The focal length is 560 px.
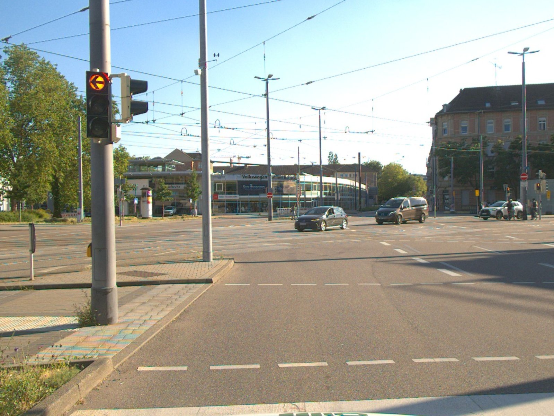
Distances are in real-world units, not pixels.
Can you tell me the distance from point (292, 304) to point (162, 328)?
97.3 inches

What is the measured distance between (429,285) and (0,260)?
13.4 metres

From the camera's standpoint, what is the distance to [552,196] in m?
69.8

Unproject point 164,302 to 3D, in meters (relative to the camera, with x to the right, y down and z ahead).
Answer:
(-1.82, 1.45, 9.13)

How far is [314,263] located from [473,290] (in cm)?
568

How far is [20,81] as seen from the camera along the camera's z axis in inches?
2680

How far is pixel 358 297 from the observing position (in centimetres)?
994

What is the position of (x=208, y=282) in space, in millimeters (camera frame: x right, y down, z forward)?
(-1386, 1438, 11354)

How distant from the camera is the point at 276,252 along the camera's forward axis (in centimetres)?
1889

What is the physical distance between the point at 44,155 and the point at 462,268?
57.2m

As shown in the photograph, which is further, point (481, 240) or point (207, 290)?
point (481, 240)

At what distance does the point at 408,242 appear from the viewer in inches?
914

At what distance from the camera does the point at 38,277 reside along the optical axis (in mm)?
12059

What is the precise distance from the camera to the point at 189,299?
9.46m

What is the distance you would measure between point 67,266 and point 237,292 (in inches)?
269

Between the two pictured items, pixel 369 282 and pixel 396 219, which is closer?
pixel 369 282

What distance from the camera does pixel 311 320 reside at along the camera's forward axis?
7.80 metres

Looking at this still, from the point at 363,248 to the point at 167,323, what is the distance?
13.8m

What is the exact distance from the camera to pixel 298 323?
7.52 meters

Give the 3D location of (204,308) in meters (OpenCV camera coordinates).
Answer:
(-1.12, 1.48, 8.66)

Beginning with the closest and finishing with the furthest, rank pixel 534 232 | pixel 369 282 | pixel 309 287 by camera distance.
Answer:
pixel 309 287
pixel 369 282
pixel 534 232

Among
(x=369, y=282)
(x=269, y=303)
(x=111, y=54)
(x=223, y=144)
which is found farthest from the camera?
(x=223, y=144)

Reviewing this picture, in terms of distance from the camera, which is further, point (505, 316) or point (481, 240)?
point (481, 240)
